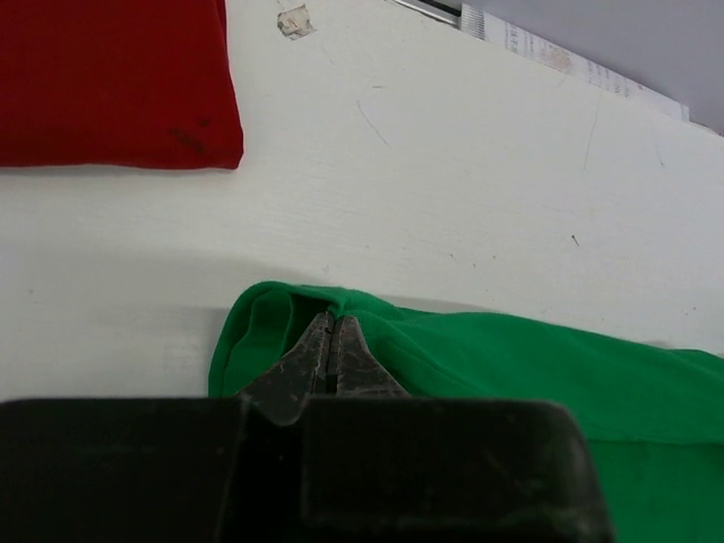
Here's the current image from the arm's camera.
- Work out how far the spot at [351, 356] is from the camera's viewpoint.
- Maybe 4 inches.
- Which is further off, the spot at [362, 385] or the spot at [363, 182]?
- The spot at [363, 182], I'd say.
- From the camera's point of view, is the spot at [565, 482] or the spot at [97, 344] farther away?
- The farther one is the spot at [97, 344].
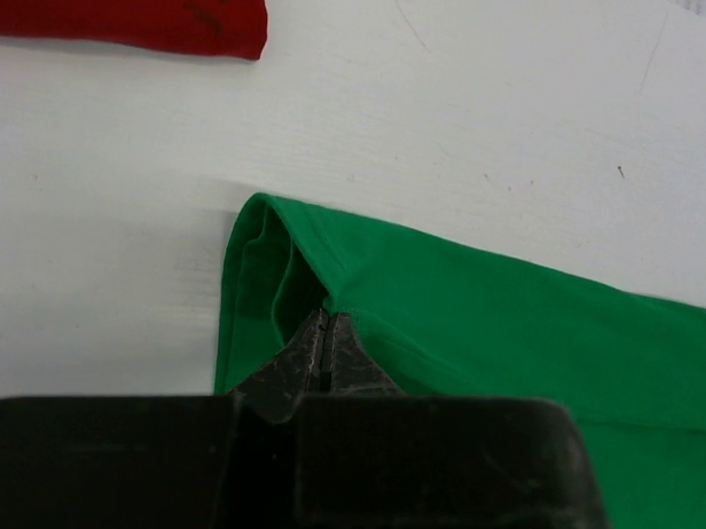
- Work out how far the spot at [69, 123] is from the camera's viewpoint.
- Maybe 8 inches.
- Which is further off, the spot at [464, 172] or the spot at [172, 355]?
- The spot at [464, 172], I'd say.
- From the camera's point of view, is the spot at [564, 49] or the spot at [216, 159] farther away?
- The farther one is the spot at [564, 49].
